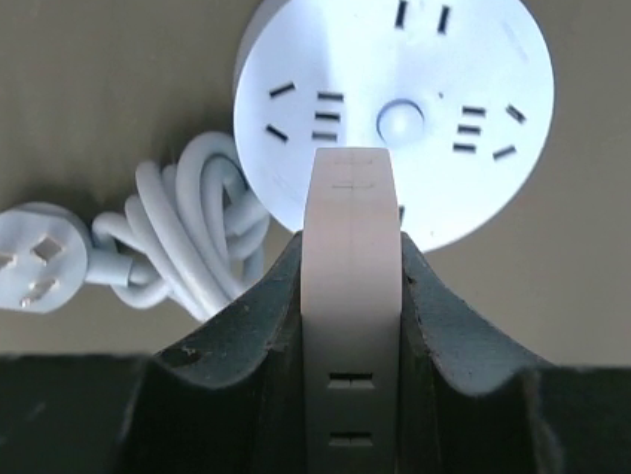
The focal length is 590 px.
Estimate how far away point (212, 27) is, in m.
0.186
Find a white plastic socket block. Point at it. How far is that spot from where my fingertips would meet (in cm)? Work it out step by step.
Where the fingertips would meet: pixel (355, 243), depth ≈ 14.9 cm
White plastic socket block: pixel (392, 46), depth ≈ 16.8 cm
Forward = object depth − fingertip depth = 16.8 − 14.9 = 1.9 cm
Right of the fingertips ≈ 1.0 cm
Down from the fingertips ≈ -5.4 cm
Distance = √(forward² + right² + down²) = √(1.9² + 1.0² + (-5.4)²) = 5.8 cm
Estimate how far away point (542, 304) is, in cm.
26.9
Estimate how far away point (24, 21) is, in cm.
17.6
